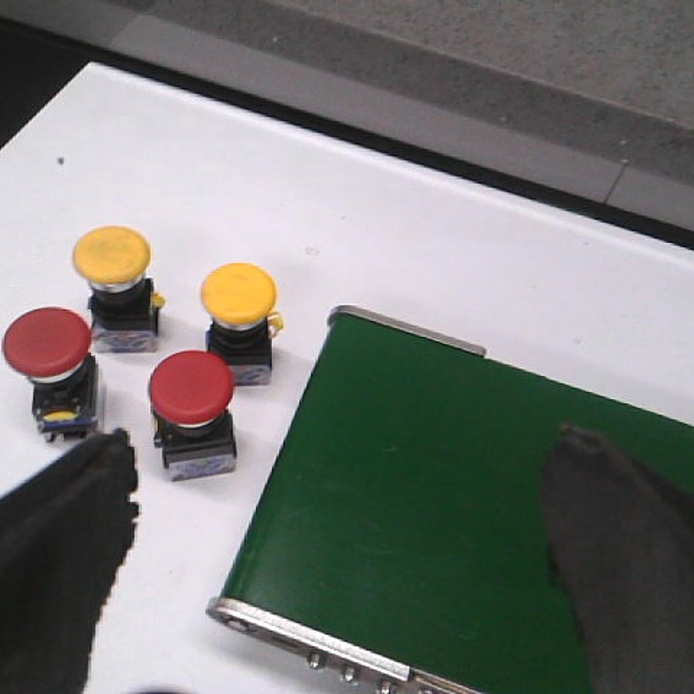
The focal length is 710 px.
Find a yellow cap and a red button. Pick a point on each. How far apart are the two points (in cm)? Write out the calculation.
Yellow cap: pixel (113, 253), depth ≈ 36.3 cm
Red button: pixel (193, 382), depth ≈ 32.3 cm
Gap across the image ≈ 7.9 cm
Depth gap = 36.3 − 32.3 = 4.0 cm
Distance = √(gap across the image² + depth gap²) = √(7.9² + 4.0²) = 8.9 cm
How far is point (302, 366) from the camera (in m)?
0.421
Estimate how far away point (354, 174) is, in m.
0.523
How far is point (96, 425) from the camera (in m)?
0.369
